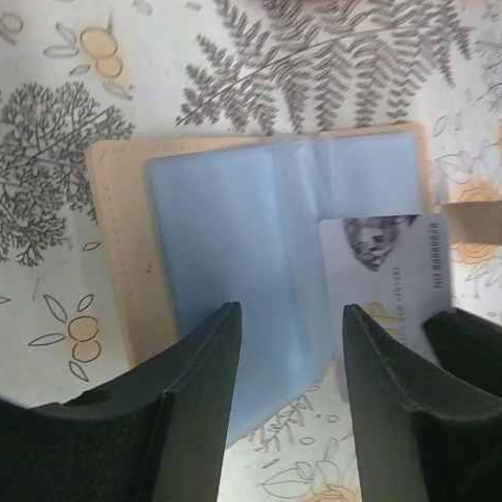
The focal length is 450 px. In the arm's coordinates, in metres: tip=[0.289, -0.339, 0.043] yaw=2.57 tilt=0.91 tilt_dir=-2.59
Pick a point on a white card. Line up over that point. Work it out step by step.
White card: at (384, 251)
Where the gripper would land: (264, 301)
Error right in the image ≈ 0.042 m
Error up in the image ≈ 0.018 m
Image right, in the arm's axes = (cos(yaw), sin(yaw)) = (cos(2.57), sin(2.57)) = (-0.841, 0.541)
Image up, in the arm's axes = (-sin(yaw), cos(yaw)) = (-0.541, -0.841)
Move = error right * image right + error up * image up = 0.042 * (-0.841, 0.541) + 0.018 * (-0.541, -0.841) = (-0.045, 0.008) m
Goal = tip + move = (0.289, -0.339) + (-0.045, 0.008) = (0.244, -0.331) m
Length of the move = sqrt((-0.045)^2 + 0.008^2) = 0.046 m
Lined up before the move (within 0.02 m)? 0.046 >= 0.02, so no
